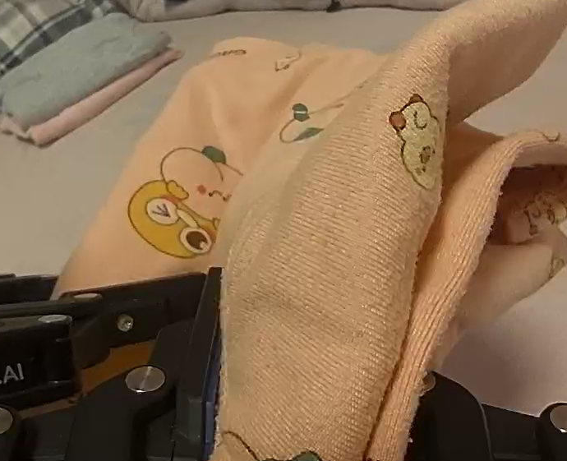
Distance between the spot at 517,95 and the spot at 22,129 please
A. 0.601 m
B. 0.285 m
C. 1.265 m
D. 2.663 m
A.
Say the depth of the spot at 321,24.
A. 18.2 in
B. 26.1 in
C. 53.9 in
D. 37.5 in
B.
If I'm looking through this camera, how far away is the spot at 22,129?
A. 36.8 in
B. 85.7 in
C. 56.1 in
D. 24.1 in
D.
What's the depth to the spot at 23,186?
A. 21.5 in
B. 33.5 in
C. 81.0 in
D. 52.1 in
A.
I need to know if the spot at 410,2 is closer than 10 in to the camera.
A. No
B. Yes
A.
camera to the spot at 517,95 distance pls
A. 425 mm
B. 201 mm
A.
